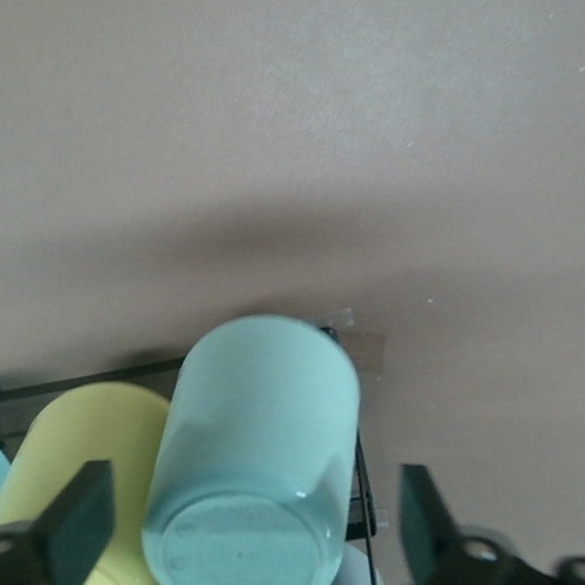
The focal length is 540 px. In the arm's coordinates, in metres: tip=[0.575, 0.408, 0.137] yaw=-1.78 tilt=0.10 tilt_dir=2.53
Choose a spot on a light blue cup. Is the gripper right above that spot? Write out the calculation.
Light blue cup: at (252, 483)
Where the gripper would land: (261, 480)
Gap right in the picture ≈ -0.001 m
Gap up in the picture ≈ 0.010 m
Picture right, in the arm's axes = (cos(yaw), sin(yaw)) = (cos(-1.78), sin(-1.78)) = (-0.208, -0.978)
Picture up, in the arm's axes = (-sin(yaw), cos(yaw)) = (0.978, -0.208)
Move = gap right * picture right + gap up * picture up = -0.001 * (-0.208, -0.978) + 0.010 * (0.978, -0.208) = (0.010, -0.001) m
Target = tip + move = (0.575, 0.408) + (0.010, -0.001) = (0.585, 0.407) m
Distance to move = sqrt(0.010^2 + (-0.001)^2) = 0.010 m
Lined up (within 0.02 m)? 0.010 < 0.02, so yes
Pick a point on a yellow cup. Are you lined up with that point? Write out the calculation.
Yellow cup: at (107, 421)
Where the gripper would land: (261, 480)
Gap right in the picture ≈ -0.059 m
Gap up in the picture ≈ 0.005 m
Picture right, in the arm's axes = (cos(yaw), sin(yaw)) = (cos(-1.78), sin(-1.78)) = (-0.208, -0.978)
Picture up, in the arm's axes = (-sin(yaw), cos(yaw)) = (0.978, -0.208)
Move = gap right * picture right + gap up * picture up = -0.059 * (-0.208, -0.978) + 0.005 * (0.978, -0.208) = (0.017, 0.057) m
Target = tip + move = (0.575, 0.408) + (0.017, 0.057) = (0.592, 0.465) m
Distance to move = sqrt(0.017^2 + 0.057^2) = 0.059 m
Lined up (within 0.02 m)? 0.059 >= 0.02, so no
